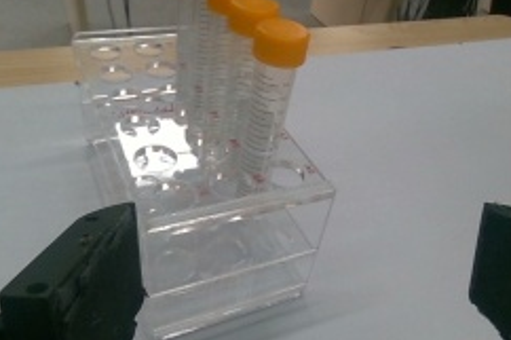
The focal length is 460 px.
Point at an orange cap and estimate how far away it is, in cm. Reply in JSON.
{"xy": [279, 34], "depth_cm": 16.8}
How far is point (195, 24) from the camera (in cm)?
23.1
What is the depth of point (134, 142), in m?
0.198
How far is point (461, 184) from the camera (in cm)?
31.9
